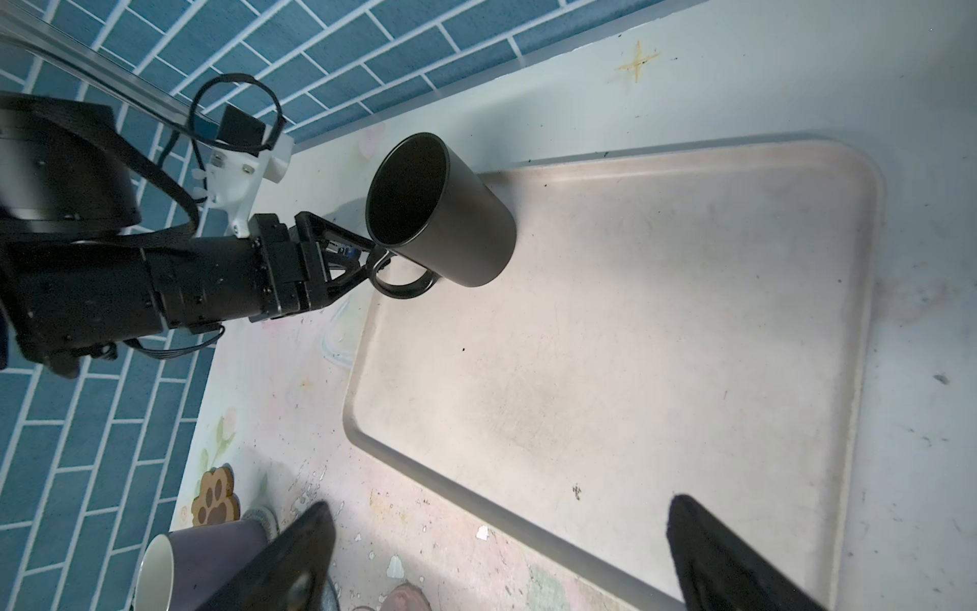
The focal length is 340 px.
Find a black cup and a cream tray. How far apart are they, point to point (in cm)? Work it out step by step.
Black cup: pixel (449, 221), depth ≈ 23.7 cm
Cream tray: pixel (633, 343), depth ≈ 23.8 cm
Difference across the image ≈ 14.9 cm
Depth difference = 23.8 − 23.7 = 0.1 cm
Distance = √(difference across the image² + depth difference²) = √(14.9² + 0.1²) = 14.9 cm
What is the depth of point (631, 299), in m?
0.245
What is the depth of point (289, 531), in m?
0.079
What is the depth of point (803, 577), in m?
0.174
